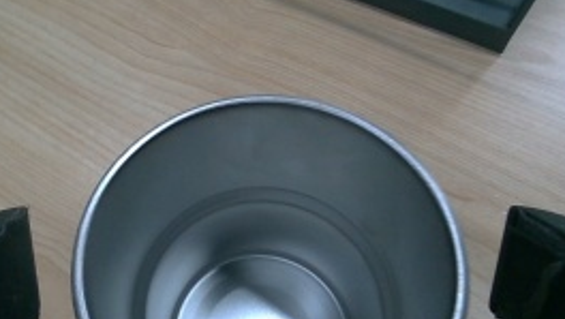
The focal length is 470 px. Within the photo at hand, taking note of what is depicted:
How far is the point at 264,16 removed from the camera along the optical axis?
25.5 cm

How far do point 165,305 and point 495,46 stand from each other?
198mm

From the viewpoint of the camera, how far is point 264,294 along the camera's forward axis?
16.8 centimetres

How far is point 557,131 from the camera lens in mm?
219

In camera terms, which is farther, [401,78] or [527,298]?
[401,78]

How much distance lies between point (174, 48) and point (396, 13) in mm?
118

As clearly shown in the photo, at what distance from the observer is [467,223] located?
191 mm

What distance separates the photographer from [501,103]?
22.6 centimetres

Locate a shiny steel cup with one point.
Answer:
(268, 281)

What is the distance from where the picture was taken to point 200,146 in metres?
0.120

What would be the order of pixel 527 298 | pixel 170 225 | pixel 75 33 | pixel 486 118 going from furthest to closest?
pixel 75 33 → pixel 486 118 → pixel 170 225 → pixel 527 298

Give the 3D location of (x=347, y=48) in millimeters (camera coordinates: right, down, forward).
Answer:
(32, -55, 243)

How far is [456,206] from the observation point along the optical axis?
0.196 m

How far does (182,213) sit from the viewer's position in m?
0.135

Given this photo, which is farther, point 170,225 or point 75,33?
point 75,33

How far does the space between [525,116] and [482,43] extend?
0.148 ft

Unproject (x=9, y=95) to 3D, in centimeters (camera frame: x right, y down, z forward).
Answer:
(-13.6, -3.3, 22.0)

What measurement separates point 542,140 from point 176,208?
0.166 metres
